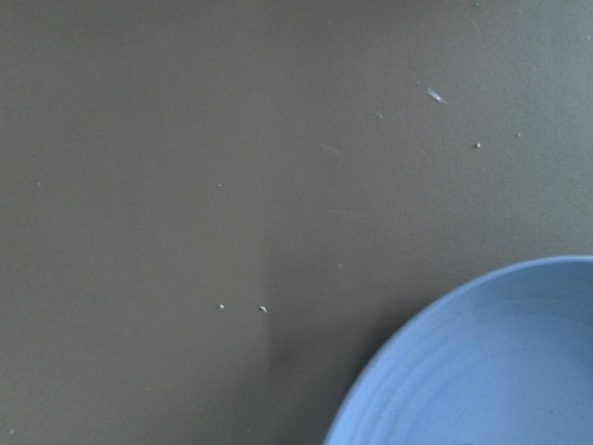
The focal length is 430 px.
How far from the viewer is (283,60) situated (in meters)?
0.187

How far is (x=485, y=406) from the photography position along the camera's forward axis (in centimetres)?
19.8

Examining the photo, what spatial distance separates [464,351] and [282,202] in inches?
4.21

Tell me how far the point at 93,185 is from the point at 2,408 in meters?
0.096

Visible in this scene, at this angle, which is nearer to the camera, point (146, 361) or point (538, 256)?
point (146, 361)

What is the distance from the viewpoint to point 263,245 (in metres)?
0.186

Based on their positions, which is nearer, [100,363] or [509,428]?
[100,363]

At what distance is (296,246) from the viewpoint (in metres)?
0.188

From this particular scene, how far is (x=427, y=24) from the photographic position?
19.7 cm

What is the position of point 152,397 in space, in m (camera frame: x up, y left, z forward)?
(-0.072, 0.060, 0.179)

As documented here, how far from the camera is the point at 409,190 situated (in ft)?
0.642

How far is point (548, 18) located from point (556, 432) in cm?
19.8

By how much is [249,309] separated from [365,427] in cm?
6.9

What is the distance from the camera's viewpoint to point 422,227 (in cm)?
19.7

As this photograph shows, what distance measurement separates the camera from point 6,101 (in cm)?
17.0

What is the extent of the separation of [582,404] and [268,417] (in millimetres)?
150

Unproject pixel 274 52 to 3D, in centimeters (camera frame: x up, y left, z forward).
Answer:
(7.5, 1.0, 18.7)

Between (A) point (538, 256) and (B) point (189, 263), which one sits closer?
(B) point (189, 263)

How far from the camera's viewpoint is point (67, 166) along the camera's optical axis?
0.571 ft

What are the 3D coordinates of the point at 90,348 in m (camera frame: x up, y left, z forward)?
(-0.050, 0.084, 0.175)

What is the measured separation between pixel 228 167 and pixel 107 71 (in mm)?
62
